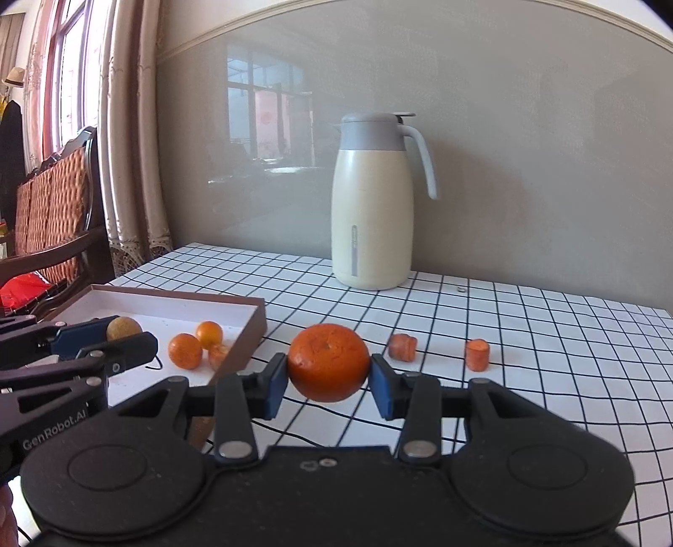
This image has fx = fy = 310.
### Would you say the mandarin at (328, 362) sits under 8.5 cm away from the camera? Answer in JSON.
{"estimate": false}

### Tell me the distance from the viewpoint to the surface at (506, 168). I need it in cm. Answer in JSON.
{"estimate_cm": 44.9}

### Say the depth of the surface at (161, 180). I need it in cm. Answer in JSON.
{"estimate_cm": 77.6}

